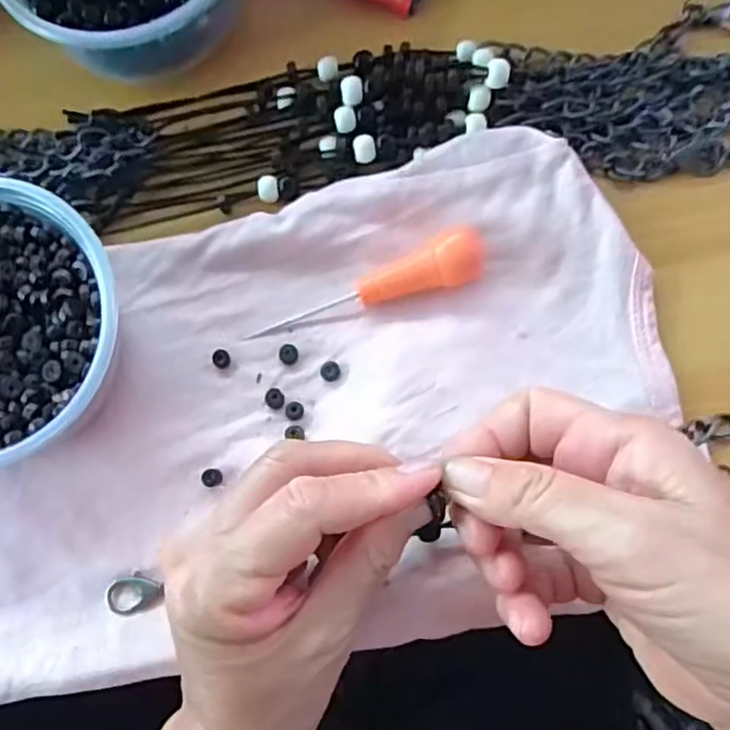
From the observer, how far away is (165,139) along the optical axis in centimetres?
30.7

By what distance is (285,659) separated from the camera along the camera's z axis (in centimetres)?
19.0

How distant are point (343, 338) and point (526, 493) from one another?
0.115 meters

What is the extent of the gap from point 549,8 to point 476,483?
0.231m

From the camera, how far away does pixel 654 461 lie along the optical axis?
19.0 centimetres

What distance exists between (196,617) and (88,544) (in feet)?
0.315

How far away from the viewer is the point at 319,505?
18.8 cm

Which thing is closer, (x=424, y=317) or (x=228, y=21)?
(x=424, y=317)

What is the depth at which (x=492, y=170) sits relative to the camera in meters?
0.290

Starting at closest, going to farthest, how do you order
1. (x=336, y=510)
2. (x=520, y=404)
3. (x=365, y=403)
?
(x=336, y=510), (x=520, y=404), (x=365, y=403)

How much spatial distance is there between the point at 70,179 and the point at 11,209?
42mm

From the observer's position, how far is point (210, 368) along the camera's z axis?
0.279 metres

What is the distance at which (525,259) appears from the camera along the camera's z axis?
0.930ft

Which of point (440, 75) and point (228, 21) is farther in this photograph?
point (228, 21)

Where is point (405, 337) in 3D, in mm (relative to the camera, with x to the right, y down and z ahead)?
(15, -8, 277)

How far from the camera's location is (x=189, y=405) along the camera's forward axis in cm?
27.4

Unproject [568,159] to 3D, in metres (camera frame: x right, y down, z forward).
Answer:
(0.079, -0.078, 0.291)

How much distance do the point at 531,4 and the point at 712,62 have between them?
8.0 cm

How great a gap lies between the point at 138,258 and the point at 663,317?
0.721 feet

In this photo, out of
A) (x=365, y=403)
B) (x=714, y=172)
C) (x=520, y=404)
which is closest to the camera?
(x=520, y=404)

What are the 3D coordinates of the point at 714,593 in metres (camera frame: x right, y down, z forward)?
(0.085, 0.058, 0.162)

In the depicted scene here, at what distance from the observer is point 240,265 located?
28.8 centimetres

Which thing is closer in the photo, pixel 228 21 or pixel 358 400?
pixel 358 400
